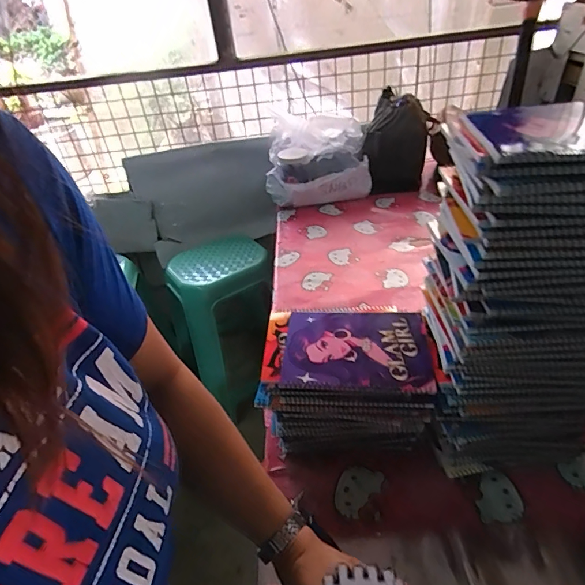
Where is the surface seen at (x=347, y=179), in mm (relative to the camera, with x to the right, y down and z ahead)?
(173, -358, 1298)

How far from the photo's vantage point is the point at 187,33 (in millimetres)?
1699

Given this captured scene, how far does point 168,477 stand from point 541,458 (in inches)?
21.04

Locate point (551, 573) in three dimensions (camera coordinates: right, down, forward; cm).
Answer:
(31.9, 34.6, 50.3)

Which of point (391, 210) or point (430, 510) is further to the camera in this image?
point (391, 210)

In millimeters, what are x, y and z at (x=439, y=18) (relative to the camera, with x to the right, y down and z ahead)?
(725, -1346, 2009)

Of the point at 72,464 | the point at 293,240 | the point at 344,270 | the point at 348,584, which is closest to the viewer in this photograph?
the point at 72,464

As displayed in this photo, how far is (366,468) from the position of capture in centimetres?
60.4

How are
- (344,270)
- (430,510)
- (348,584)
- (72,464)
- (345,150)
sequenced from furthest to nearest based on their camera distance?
(345,150), (344,270), (430,510), (348,584), (72,464)

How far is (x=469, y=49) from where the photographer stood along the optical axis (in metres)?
1.367

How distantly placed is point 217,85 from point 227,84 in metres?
0.034

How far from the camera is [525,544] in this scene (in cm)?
52.1

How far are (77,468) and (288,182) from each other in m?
1.159

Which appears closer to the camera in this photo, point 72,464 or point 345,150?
point 72,464

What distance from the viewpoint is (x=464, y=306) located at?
451mm

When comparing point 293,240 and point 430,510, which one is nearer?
point 430,510

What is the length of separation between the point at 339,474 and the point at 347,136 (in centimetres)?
106.1

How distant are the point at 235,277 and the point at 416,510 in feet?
2.922

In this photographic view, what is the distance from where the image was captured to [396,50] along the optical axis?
4.439ft

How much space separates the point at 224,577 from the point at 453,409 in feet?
3.250

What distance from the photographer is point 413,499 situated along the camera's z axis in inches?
22.36

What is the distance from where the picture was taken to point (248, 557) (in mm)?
1206

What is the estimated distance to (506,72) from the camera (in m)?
1.340
